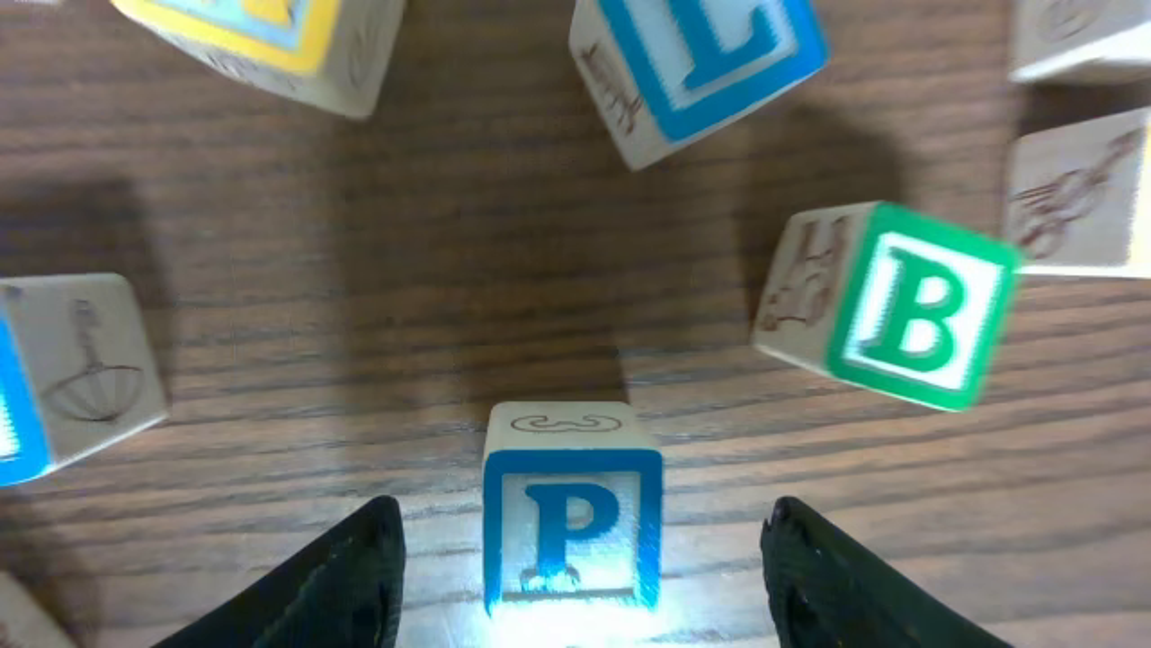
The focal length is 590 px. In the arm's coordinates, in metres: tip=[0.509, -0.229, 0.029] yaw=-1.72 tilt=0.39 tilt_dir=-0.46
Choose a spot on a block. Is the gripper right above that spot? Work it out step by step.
Block: pixel (889, 290)
Going straight down, the gripper lands at: (573, 529)
Gap right in the picture ≈ 0.053 m
Gap up in the picture ≈ 0.040 m
Picture right, in the arm's axes = (cos(yaw), sin(yaw)) = (cos(-1.72), sin(-1.72)) = (-0.149, -0.989)
Picture up, in the arm's axes = (-sin(yaw), cos(yaw)) = (0.989, -0.149)
Move = gap right × picture right + gap up × picture up = 0.053 × (-0.149, -0.989) + 0.040 × (0.989, -0.149) = (0.032, -0.058) m
Target = tip + move = (0.509, -0.229) + (0.032, -0.058) = (0.541, -0.287) m
Distance to move = √(0.032² + (-0.058)²) = 0.066 m
Lined up (within 0.02 m)? 0.066 ≥ 0.02, so no
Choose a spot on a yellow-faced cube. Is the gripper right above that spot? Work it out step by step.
Yellow-faced cube: pixel (306, 47)
Going straight down, the gripper lands at: (573, 529)
Gap right in the picture ≈ -0.039 m
Gap up in the picture ≈ 0.074 m
Picture right, in the arm's axes = (cos(yaw), sin(yaw)) = (cos(-1.72), sin(-1.72)) = (-0.149, -0.989)
Picture up, in the arm's axes = (-sin(yaw), cos(yaw)) = (0.989, -0.149)
Move = gap right × picture right + gap up × picture up = -0.039 × (-0.149, -0.989) + 0.074 × (0.989, -0.149) = (0.079, 0.028) m
Target = tip + move = (0.509, -0.229) + (0.079, 0.028) = (0.588, -0.201) m
Distance to move = √(0.079² + 0.028²) = 0.084 m
Lined up (within 0.02 m)? 0.084 ≥ 0.02, so no
